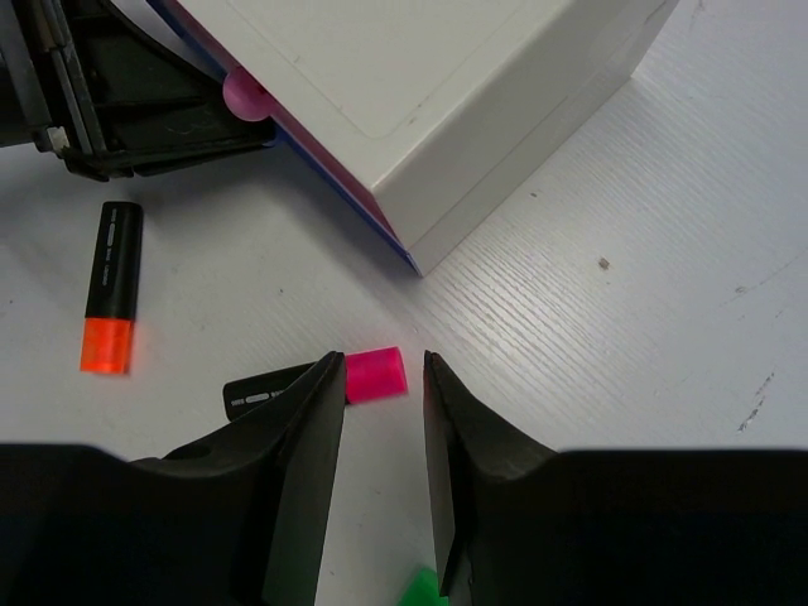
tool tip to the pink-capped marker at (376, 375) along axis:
60 millimeters
